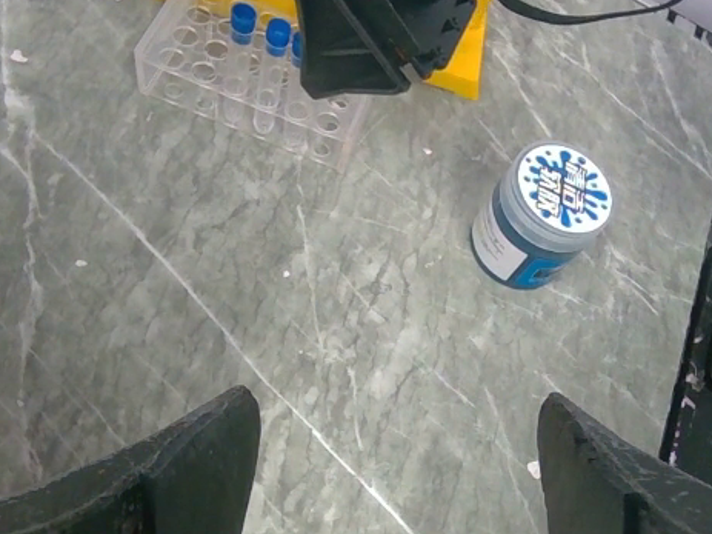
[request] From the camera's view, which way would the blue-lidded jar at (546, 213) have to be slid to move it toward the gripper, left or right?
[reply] Left
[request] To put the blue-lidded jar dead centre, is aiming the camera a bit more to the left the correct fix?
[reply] No
